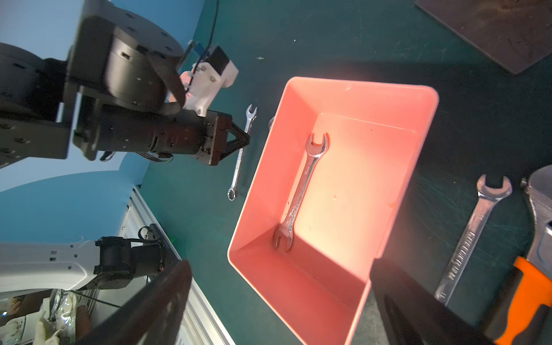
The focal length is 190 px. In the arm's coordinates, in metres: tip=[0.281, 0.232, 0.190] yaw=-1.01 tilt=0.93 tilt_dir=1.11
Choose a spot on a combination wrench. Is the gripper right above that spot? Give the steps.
Combination wrench: pixel (470, 239)
Where the gripper would land: (360, 249)
Error right in the image ~ 0.101 m
Error up in the image ~ 0.014 m
Image right, in the arm's axes = (cos(yaw), sin(yaw)) = (cos(-1.01), sin(-1.01)) = (0.532, -0.847)
Image up, in the arm's axes = (-sin(yaw), cos(yaw)) = (0.847, 0.532)
Move = error right * image right + error up * image up = 0.101 * (0.532, -0.847) + 0.014 * (0.847, 0.532) = (0.066, -0.078) m
Target = tip + move = (0.281, 0.232) + (0.066, -0.078) = (0.347, 0.154) m
Distance to move = sqrt(0.066**2 + (-0.078)**2) = 0.102 m
Lined up (within 0.02 m)? 0.102 >= 0.02, so no
